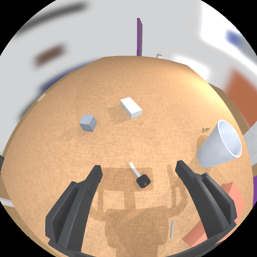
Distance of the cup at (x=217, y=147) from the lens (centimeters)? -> 9.9
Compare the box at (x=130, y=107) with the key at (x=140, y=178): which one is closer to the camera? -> key
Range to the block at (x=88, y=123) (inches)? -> 7.6
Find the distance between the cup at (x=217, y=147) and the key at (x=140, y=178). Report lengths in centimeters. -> 14.8
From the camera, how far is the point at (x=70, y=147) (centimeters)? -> 18.8
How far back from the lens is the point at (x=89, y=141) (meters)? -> 0.198
